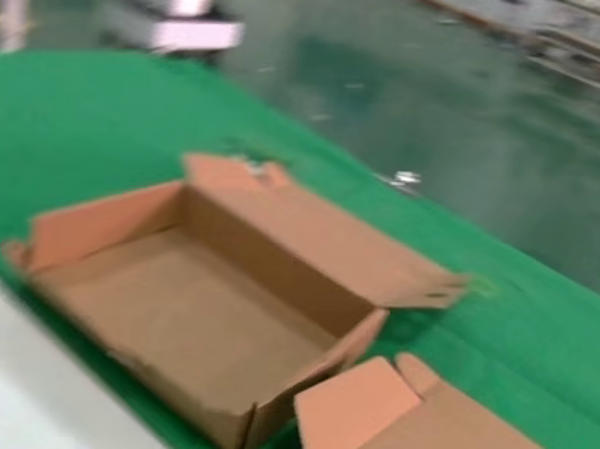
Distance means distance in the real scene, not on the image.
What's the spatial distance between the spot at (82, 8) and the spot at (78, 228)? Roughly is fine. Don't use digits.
Three hundred ninety-two centimetres
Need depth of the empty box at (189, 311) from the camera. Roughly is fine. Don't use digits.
Fifty-one centimetres
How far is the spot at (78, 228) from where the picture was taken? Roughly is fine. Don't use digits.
Fifty centimetres
